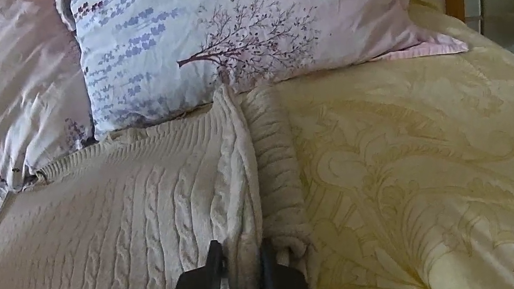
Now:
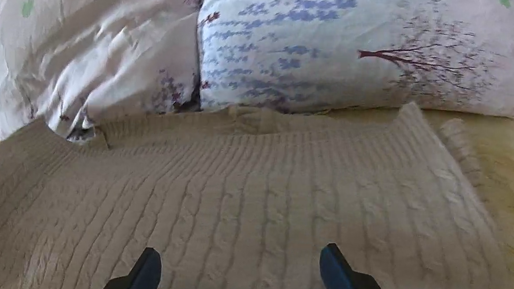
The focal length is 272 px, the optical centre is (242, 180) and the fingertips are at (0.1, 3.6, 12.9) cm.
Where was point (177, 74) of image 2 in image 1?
[78, 119]
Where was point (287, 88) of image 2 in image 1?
[139, 109]
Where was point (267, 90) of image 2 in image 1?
[128, 114]
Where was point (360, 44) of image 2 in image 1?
[176, 57]
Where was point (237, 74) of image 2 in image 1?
[106, 109]
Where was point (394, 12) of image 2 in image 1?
[195, 20]
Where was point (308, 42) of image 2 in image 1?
[142, 69]
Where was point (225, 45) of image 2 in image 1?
[95, 90]
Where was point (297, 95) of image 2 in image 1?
[149, 111]
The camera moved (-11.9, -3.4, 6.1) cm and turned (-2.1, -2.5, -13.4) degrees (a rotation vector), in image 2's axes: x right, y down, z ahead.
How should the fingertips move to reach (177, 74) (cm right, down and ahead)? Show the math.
Same point in image 1: (78, 119)
Lens distortion: too large to triangulate
Estimated depth ≈ 26.6 cm
Right of the camera ≈ -6.9 cm
Down from the camera ≈ -11.2 cm
Offset = (right, down, depth) - fingertips = (-6.9, -11.2, 26.6) - (0.1, 3.6, 12.9) = (-7.0, -14.8, 13.7) cm
Between the fingers? no
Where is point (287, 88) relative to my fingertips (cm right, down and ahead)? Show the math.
Same point in image 1: (139, 109)
Lens distortion: too large to triangulate
Estimated depth ≈ 22.1 cm
Right of the camera ≈ 3.9 cm
Down from the camera ≈ -7.9 cm
Offset = (right, down, depth) - fingertips = (3.9, -7.9, 22.1) - (0.1, 3.6, 12.9) = (3.8, -11.5, 9.2) cm
Between the fingers? no
